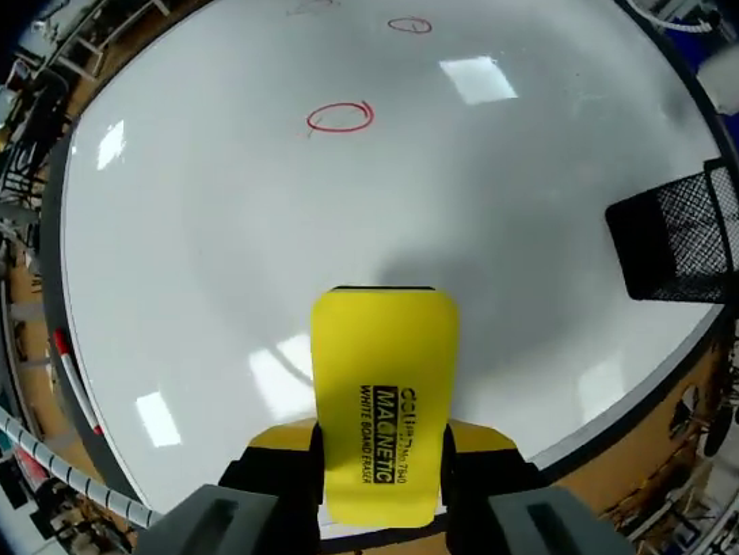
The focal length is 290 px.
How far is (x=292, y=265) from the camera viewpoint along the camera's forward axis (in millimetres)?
164

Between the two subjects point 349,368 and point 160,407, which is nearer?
point 349,368

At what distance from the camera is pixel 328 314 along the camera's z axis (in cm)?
8.9

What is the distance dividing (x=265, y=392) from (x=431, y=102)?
0.711ft

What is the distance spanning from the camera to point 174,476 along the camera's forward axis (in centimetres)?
16.5

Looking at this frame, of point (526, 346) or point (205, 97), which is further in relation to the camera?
point (205, 97)

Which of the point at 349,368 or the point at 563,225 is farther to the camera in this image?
the point at 563,225

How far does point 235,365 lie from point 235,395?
0.02m

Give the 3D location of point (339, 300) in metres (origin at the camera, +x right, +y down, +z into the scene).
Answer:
(-0.009, 0.007, 0.089)

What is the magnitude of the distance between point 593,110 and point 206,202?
1.011 feet

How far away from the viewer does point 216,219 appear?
0.17 meters

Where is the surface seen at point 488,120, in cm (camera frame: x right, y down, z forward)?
(7.7, -10.7, 15.8)

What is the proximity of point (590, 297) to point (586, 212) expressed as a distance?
5.8 cm

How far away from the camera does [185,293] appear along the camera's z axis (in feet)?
0.56

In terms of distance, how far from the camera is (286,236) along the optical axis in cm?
16.5

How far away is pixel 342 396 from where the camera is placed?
8.8cm

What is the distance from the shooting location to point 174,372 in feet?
0.55

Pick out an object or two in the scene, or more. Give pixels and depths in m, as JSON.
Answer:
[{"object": "eraser", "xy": [384, 400], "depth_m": 0.087}]
